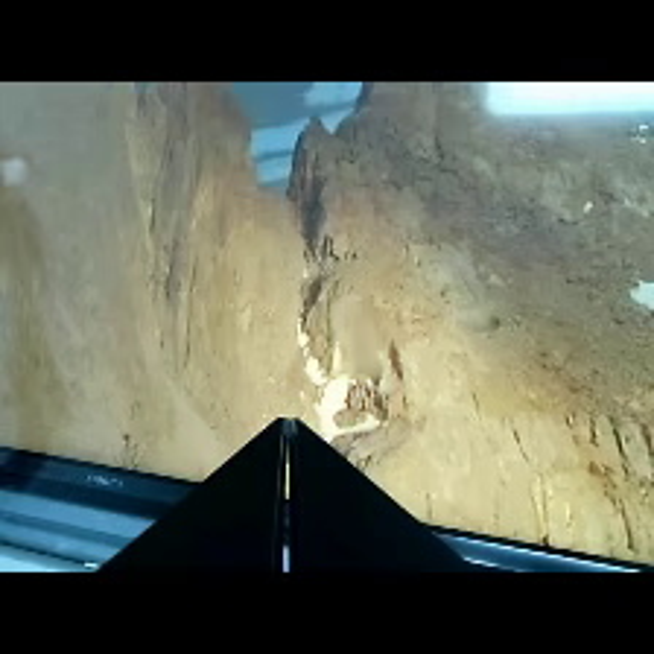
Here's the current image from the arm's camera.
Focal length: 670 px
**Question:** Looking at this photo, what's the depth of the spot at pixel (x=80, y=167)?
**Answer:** 47.7 cm

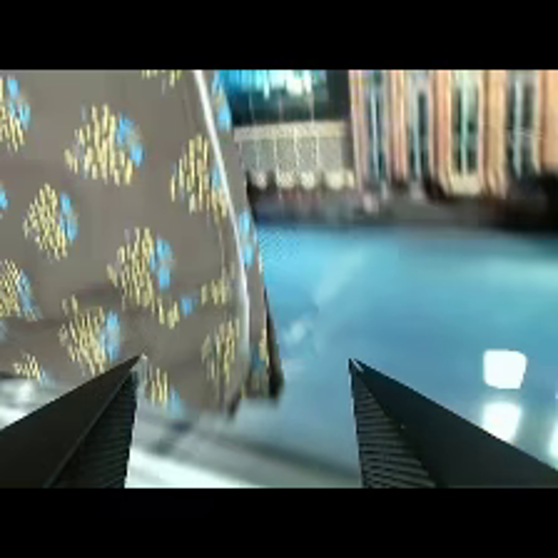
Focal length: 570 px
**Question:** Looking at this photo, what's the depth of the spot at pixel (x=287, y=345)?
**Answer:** 25.2 cm

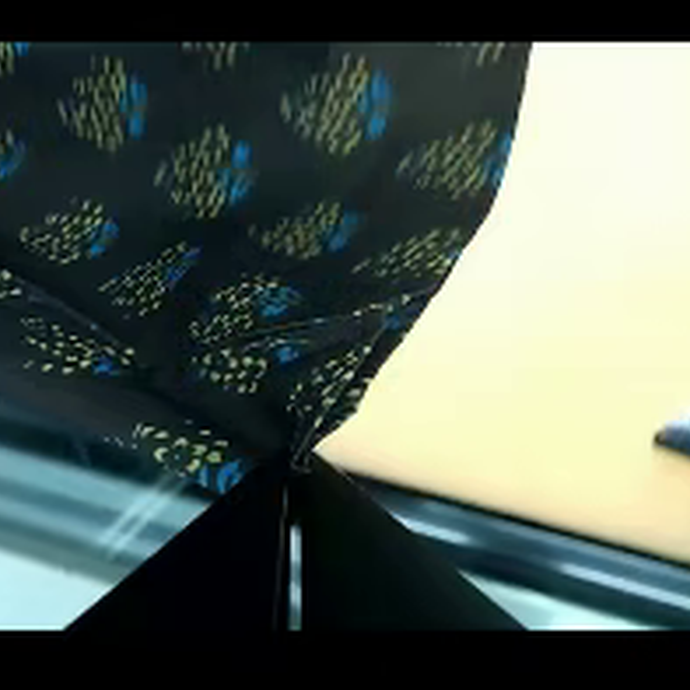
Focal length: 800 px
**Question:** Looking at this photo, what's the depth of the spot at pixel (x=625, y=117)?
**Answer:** 28.6 cm

